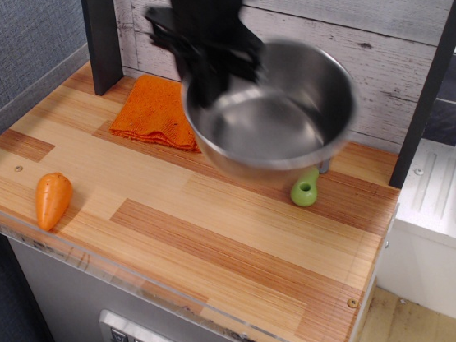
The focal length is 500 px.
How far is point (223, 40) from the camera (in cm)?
33.6
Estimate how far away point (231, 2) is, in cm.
34.1
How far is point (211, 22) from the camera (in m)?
0.33
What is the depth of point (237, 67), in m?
0.34
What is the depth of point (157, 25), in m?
0.38
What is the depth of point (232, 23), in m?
0.34
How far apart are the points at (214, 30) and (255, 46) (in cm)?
3.2
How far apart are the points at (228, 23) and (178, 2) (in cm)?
4.1
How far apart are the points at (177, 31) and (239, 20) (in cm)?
4.4
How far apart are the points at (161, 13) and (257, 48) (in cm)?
8.5
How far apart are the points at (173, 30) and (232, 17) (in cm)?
4.2
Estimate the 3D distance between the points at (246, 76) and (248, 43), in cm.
2.5
